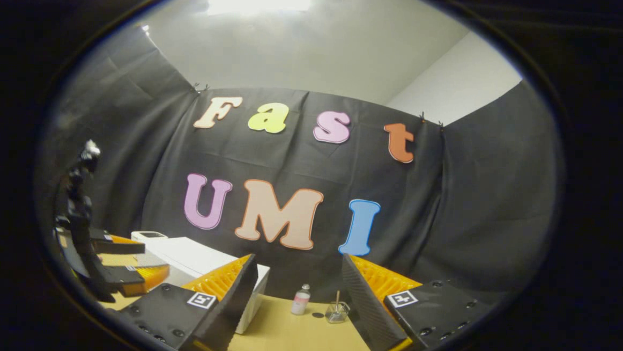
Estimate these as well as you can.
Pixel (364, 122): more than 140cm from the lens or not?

no

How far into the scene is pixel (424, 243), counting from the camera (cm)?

roughly 70.1cm

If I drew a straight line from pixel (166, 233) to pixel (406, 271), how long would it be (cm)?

roughly 131.7cm

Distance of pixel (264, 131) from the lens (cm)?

roughly 86.2cm

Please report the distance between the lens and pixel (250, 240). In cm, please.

roughly 69.5cm

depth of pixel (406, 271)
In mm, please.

roughly 681mm

